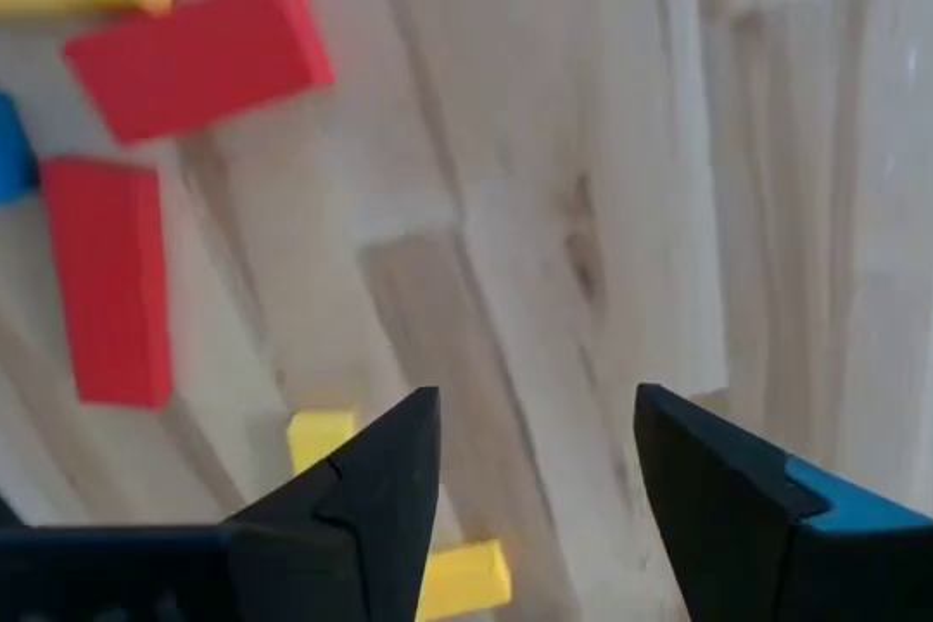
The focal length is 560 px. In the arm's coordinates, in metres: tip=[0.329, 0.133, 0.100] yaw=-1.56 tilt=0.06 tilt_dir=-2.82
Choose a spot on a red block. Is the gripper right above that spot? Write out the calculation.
Red block: at (97, 192)
Spot straight below the gripper: (514, 247)
Offset right in the picture ≈ -0.135 m
Offset up in the picture ≈ 0.025 m
Picture right, in the arm's axes = (cos(yaw), sin(yaw)) = (cos(-1.56), sin(-1.56)) = (0.011, -1.000)
Picture up, in the arm's axes = (-sin(yaw), cos(yaw)) = (1.000, 0.011)
Move = offset right × picture right + offset up × picture up = -0.135 × (0.011, -1.000) + 0.025 × (1.000, 0.011) = (0.024, 0.135) m
Target = tip + move = (0.329, 0.133) + (0.024, 0.135) = (0.353, 0.268) m
Length of the move = √(0.024² + 0.135²) = 0.137 m
Lined up (within 0.02 m)? 0.137 ≥ 0.02, so no
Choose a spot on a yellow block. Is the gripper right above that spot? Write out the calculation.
Yellow block: at (320, 429)
Spot straight below the gripper: (514, 247)
Offset right in the picture ≈ -0.078 m
Offset up in the picture ≈ -0.072 m
Picture right, in the arm's axes = (cos(yaw), sin(yaw)) = (cos(-1.56), sin(-1.56)) = (0.011, -1.000)
Picture up, in the arm's axes = (-sin(yaw), cos(yaw)) = (1.000, 0.011)
Move = offset right × picture right + offset up × picture up = -0.078 × (0.011, -1.000) + (-0.072) × (1.000, 0.011) = (-0.073, 0.077) m
Target = tip + move = (0.329, 0.133) + (-0.073, 0.077) = (0.256, 0.210) m
Length of the move = √((-0.073)² + 0.077²) = 0.106 m
Lined up (within 0.02 m)? 0.106 ≥ 0.02, so no
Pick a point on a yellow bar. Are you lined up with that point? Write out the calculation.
Yellow bar: at (467, 581)
Spot straight below the gripper: (514, 247)
Offset right in the picture ≈ -0.020 m
Offset up in the picture ≈ -0.162 m
Picture right, in the arm's axes = (cos(yaw), sin(yaw)) = (cos(-1.56), sin(-1.56)) = (0.011, -1.000)
Picture up, in the arm's axes = (-sin(yaw), cos(yaw)) = (1.000, 0.011)
Move = offset right × picture right + offset up × picture up = -0.020 × (0.011, -1.000) + (-0.162) × (1.000, 0.011) = (-0.162, 0.018) m
Target = tip + move = (0.329, 0.133) + (-0.162, 0.018) = (0.167, 0.151) m
Length of the move = √((-0.162)² + 0.018²) = 0.163 m
Lined up (within 0.02 m)? 0.163 ≥ 0.02, so no
